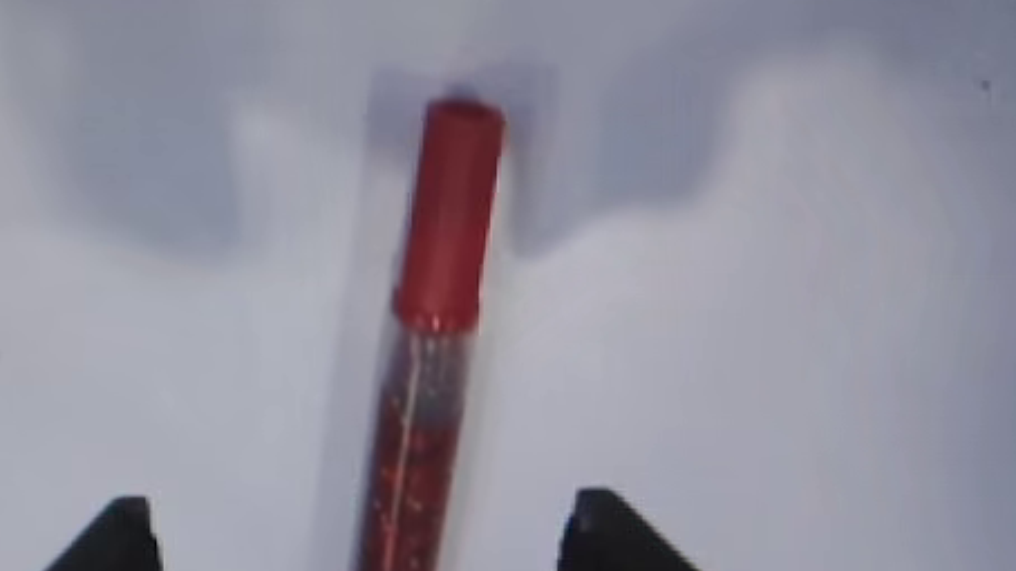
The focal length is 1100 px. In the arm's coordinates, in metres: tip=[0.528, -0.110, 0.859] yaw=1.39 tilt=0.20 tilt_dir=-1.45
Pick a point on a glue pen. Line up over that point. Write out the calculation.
Glue pen: at (415, 446)
Spot straight below the gripper: (409, 311)
Gap right in the image ≈ 0.001 m
Gap up in the image ≈ -0.024 m
Image right, in the arm's axes = (cos(yaw), sin(yaw)) = (cos(1.39), sin(1.39)) = (0.180, 0.984)
Image up, in the arm's axes = (-sin(yaw), cos(yaw)) = (-0.984, 0.180)
Move = gap right * image right + gap up * image up = 0.001 * (0.180, 0.984) + (-0.024) * (-0.984, 0.180) = (0.024, -0.003) m
Target = tip + move = (0.528, -0.110) + (0.024, -0.003) = (0.552, -0.113) m
Length of the move = sqrt(0.024^2 + (-0.003)^2) = 0.024 m
Lined up to begin with (within 0.02 m)? 0.024 >= 0.02, so no
